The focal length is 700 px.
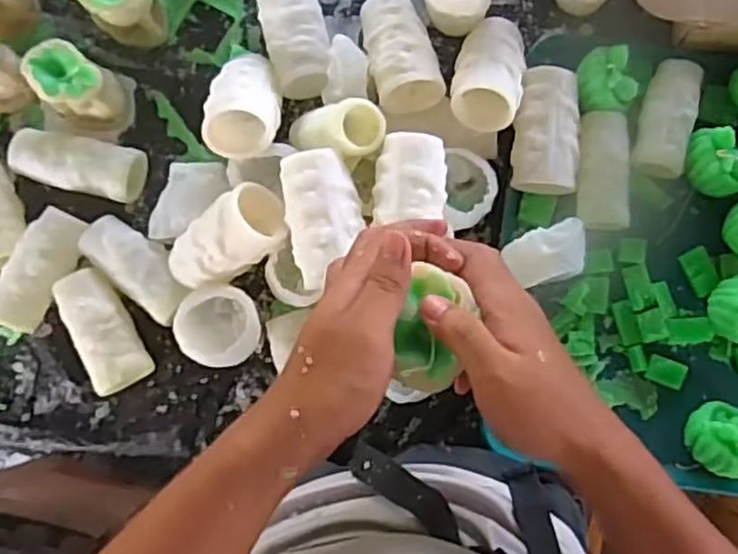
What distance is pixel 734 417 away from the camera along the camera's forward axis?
0.639 metres

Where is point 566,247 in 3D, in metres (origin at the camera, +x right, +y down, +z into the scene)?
(0.183, -0.027, 0.628)

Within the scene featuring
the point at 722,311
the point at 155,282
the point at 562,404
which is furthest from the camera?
the point at 155,282

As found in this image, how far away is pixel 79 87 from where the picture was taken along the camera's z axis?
26.59 inches

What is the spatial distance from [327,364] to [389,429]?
1.164ft

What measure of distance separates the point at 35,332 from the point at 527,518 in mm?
496

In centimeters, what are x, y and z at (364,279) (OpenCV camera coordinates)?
(0.0, 0.1, 38.4)

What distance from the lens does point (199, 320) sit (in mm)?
705

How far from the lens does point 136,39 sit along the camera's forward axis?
747mm

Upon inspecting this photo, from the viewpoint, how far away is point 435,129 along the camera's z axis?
679mm

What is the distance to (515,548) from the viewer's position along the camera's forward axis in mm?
457

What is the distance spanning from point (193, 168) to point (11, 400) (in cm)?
28.1

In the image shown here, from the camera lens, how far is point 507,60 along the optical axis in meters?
0.639

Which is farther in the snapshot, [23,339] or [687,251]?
[23,339]

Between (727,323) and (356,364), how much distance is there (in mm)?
428

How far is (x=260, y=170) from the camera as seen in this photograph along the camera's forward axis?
69.1cm

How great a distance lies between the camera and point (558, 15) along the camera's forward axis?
2.350ft

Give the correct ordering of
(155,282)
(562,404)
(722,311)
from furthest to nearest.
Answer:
(155,282) > (722,311) > (562,404)

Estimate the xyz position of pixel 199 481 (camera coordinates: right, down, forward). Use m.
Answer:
(-0.079, 0.098, 0.363)

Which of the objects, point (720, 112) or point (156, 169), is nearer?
point (720, 112)

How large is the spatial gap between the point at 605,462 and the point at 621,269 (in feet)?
1.112

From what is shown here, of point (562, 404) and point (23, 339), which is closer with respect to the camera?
point (562, 404)

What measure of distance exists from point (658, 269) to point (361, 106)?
32.7 centimetres
